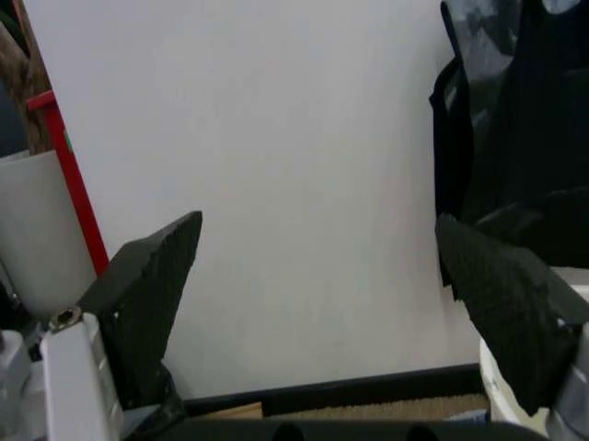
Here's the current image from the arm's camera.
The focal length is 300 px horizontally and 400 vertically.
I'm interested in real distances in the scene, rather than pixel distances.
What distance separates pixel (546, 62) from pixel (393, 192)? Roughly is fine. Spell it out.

Twenty-four centimetres.

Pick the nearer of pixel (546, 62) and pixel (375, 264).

Pixel (546, 62).

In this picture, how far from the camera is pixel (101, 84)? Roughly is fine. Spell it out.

Fifty centimetres.

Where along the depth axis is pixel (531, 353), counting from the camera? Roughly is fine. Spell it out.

Eight centimetres.

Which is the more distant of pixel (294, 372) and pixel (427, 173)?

Pixel (294, 372).

